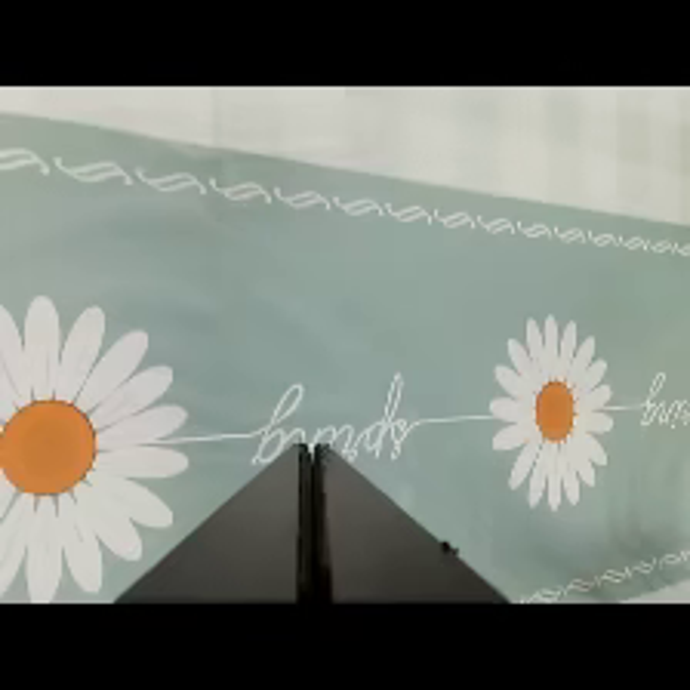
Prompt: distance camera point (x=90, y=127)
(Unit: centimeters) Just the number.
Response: 31.5

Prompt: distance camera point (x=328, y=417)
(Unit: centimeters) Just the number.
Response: 37.9

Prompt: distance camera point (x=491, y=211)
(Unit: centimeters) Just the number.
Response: 45.2

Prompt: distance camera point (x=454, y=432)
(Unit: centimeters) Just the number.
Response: 42.8

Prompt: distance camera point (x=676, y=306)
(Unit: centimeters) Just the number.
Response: 55.9

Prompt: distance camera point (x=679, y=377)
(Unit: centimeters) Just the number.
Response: 55.9

